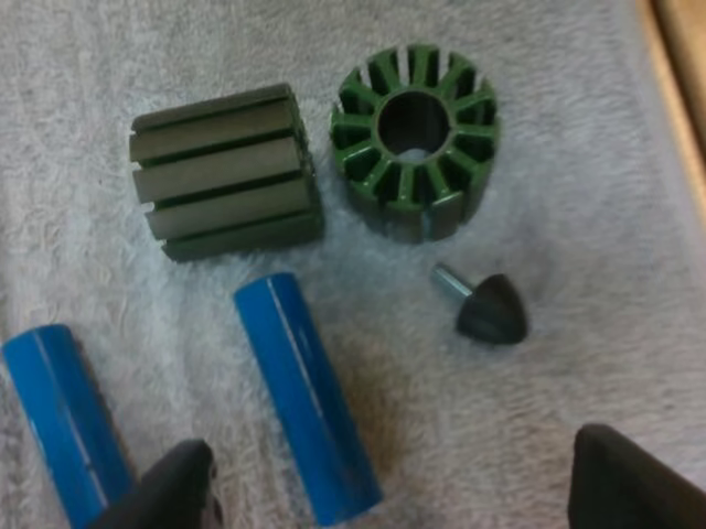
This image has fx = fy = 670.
(1) Give me the depth of point (238, 56). (in inches)
Solution: The camera is separated from point (238, 56) by 8.1 inches.
(2) Please compare point (109, 119) and point (300, 457) and say which is nearer to the camera.
Solution: Of point (109, 119) and point (300, 457), nearest the camera position is point (300, 457).
(3) closer one? point (387, 112) / point (594, 40)
Solution: For point (387, 112) versus point (594, 40), closer to the camera is point (387, 112).
(4) please estimate depth for the block at (225, 171)
(in inches)
Solution: Seen from the camera, the block at (225, 171) lies at a depth of 6.4 inches.
(5) How far into the scene is point (513, 363), counting from the camera? (in inches)
Solution: The range from the camera to point (513, 363) is 7.2 inches.
(6) Checking: how far is point (387, 112) from point (594, 40)? (in inches)
Solution: The distance of point (387, 112) from point (594, 40) is about 3.1 inches.
